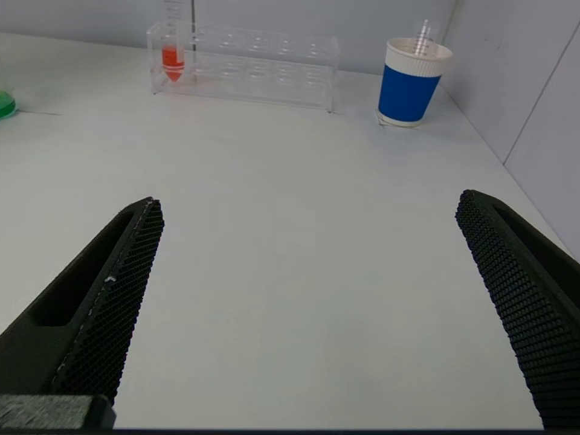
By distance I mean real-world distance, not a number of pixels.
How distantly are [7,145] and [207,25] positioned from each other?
37.6cm

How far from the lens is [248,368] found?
0.734 ft

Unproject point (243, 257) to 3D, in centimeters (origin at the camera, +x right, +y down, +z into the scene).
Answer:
(-3.5, 3.0, 29.4)

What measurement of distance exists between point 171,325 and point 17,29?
26.16 inches

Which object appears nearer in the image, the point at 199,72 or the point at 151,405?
the point at 151,405

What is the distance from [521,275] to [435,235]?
258 mm

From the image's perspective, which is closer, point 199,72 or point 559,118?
point 559,118

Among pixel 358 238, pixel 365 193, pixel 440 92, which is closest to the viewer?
pixel 358 238

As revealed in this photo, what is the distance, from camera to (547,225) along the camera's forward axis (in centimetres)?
37.7

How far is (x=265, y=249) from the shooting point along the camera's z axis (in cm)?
30.4

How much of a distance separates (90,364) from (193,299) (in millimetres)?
184

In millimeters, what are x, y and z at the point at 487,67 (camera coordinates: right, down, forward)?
(256, -194, 517)

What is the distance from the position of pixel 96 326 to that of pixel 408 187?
1.182 ft

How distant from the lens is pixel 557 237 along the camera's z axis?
36.6 cm

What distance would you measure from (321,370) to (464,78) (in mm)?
509

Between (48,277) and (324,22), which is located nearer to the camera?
(48,277)

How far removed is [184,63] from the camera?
0.503 m

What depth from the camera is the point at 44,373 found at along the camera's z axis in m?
0.066

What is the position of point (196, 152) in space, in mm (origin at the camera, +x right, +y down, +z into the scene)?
(-96, -67, 403)

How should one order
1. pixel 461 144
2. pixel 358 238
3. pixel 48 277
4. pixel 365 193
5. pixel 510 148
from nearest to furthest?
pixel 48 277 < pixel 358 238 < pixel 365 193 < pixel 510 148 < pixel 461 144

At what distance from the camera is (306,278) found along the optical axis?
0.934 feet

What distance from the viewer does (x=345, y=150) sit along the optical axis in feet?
1.453

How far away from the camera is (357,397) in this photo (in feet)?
0.715
